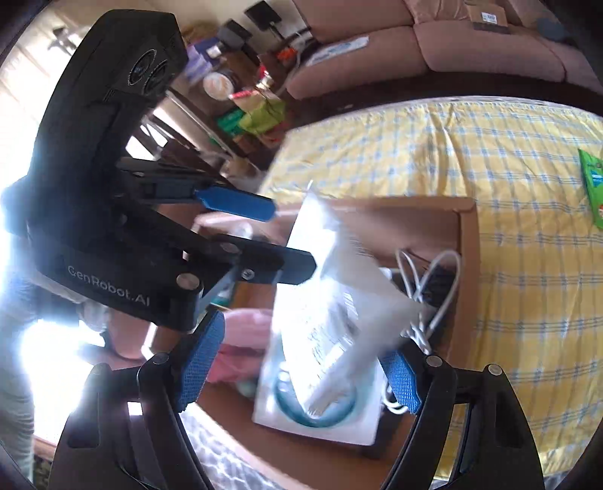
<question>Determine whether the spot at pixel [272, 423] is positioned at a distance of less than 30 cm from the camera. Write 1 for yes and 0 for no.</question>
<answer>1</answer>
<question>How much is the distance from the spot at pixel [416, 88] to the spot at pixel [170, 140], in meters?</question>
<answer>0.94 m</answer>
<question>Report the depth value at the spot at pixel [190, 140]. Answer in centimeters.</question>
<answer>137 cm</answer>
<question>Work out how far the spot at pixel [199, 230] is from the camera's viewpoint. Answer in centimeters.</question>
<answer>33 cm</answer>
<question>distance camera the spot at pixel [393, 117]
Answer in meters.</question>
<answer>0.34 m</answer>
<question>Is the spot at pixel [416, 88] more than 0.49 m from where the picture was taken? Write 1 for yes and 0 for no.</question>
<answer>1</answer>
